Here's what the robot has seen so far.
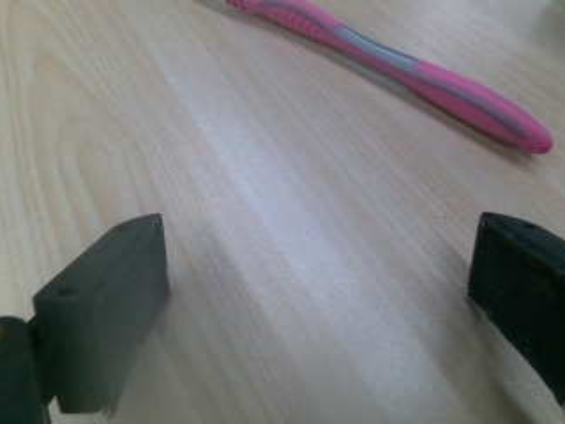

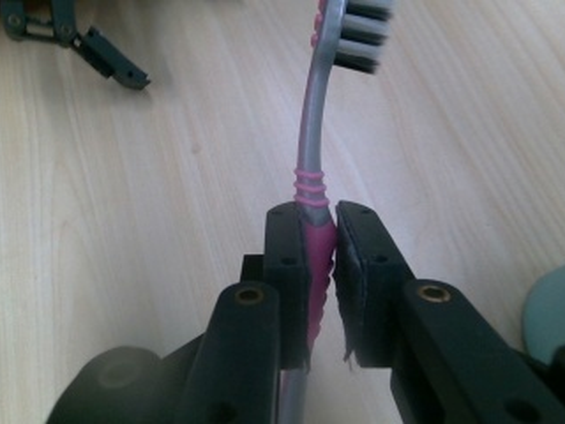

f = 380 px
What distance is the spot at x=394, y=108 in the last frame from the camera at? I'd estimate 221mm.
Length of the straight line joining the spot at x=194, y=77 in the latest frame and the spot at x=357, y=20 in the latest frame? Approximately 172mm.
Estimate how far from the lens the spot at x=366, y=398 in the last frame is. I'd say 174mm.
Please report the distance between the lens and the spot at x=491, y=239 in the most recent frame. It's 193mm away.
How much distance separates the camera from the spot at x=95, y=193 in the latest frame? The spot at x=95, y=193 in the latest frame sits about 218mm away.
